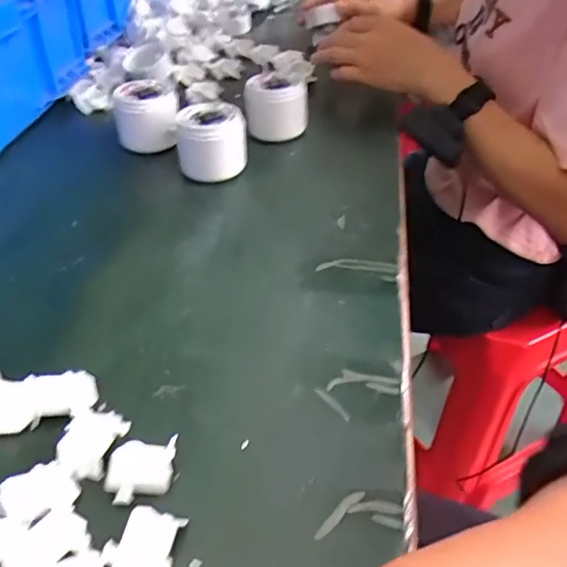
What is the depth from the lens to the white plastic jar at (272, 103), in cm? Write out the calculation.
Opposite edges: (273, 71), (273, 142)
Actual size across the line of sight ≈ 7.1 cm
Apparent size = 142 - 71 = 71 px
Focal length ≈ 540 px
Depth = focal length * actual size / apparent size = 540 * 7.1 / 71 = 54.0 cm
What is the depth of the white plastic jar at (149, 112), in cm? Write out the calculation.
Opposite edges: (145, 79), (145, 154)
Actual size across the line of sight ≈ 7.2 cm
Apparent size = 154 - 79 = 75 px
Depth = focal length * actual size / apparent size = 540 * 7.2 / 75 = 51.8 cm
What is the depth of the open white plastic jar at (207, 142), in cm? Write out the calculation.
Opposite edges: (211, 102), (211, 183)
Actual size across the line of sight ≈ 7.2 cm
Apparent size = 183 - 102 = 81 px
Depth = focal length * actual size / apparent size = 540 * 7.2 / 81 = 48.0 cm
